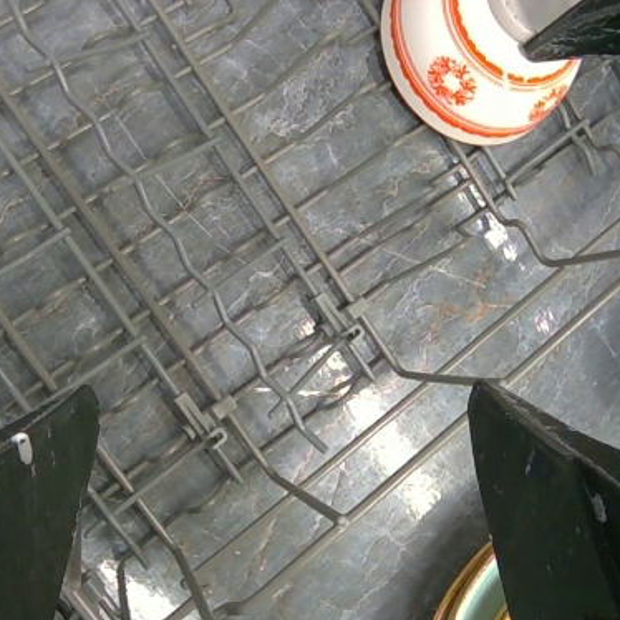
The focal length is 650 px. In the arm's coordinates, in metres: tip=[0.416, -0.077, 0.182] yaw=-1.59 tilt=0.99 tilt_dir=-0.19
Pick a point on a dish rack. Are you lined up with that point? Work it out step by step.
Dish rack: pixel (111, 156)
Where the gripper would land if lowered straight down: (199, 391)
Gap right in the image: about -0.043 m
Gap up in the image: about 0.109 m
Image right, in the arm's axes = (cos(yaw), sin(yaw)) = (cos(-1.59), sin(-1.59)) = (-0.019, -1.000)
Image up, in the arm's axes = (-sin(yaw), cos(yaw)) = (1.000, -0.019)
Move = gap right * image right + gap up * image up = -0.043 * (-0.019, -1.000) + 0.109 * (1.000, -0.019) = (0.110, 0.041) m
Target = tip + move = (0.416, -0.077) + (0.110, 0.041) = (0.526, -0.036) m
Distance to move = sqrt(0.110^2 + 0.041^2) = 0.117 m
Lined up (within 0.02 m)? 0.117 >= 0.02, so no
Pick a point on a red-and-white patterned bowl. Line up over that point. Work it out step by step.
Red-and-white patterned bowl: pixel (463, 73)
Where the gripper would land if lowered straight down: (199, 391)
Gap right in the image: about 0.120 m
Gap up in the image: about 0.152 m
Image right, in the arm's axes = (cos(yaw), sin(yaw)) = (cos(-1.59), sin(-1.59)) = (-0.019, -1.000)
Image up, in the arm's axes = (-sin(yaw), cos(yaw)) = (1.000, -0.019)
Move = gap right * image right + gap up * image up = 0.120 * (-0.019, -1.000) + 0.152 * (1.000, -0.019) = (0.150, -0.123) m
Target = tip + move = (0.416, -0.077) + (0.150, -0.123) = (0.566, -0.200) m
Distance to move = sqrt(0.150^2 + (-0.123)^2) = 0.194 m
Lined up before the move (within 0.02 m)? 0.194 >= 0.02, so no
